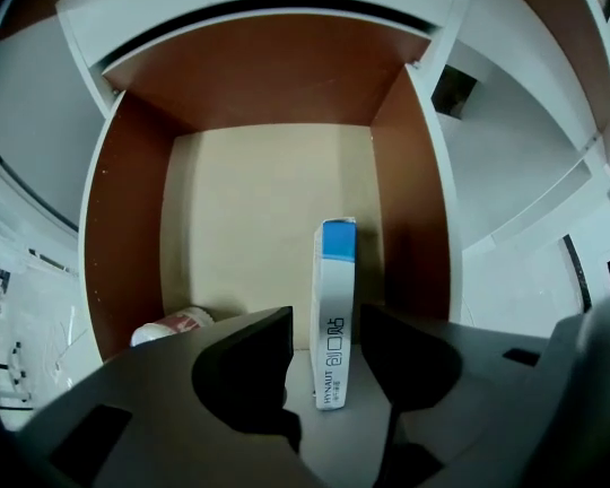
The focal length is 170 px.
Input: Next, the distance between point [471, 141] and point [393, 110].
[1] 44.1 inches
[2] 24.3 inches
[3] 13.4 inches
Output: 2
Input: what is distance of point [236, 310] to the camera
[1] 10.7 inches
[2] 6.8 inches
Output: 2
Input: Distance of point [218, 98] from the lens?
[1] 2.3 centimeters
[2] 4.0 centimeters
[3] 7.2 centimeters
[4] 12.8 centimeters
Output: 4
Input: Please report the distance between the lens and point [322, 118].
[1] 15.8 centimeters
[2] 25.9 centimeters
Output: 1
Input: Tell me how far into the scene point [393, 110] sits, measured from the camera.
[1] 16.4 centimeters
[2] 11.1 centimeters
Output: 2
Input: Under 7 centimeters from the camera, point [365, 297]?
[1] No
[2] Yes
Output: 1
